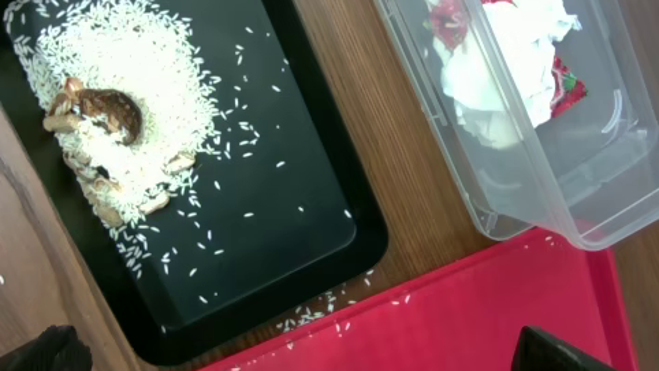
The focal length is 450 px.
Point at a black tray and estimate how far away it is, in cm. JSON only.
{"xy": [296, 252], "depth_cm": 34.0}
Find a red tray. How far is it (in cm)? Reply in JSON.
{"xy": [393, 370], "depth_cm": 36.5}
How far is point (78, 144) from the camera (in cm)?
30.0
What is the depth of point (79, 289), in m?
0.313
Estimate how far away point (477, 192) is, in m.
0.361
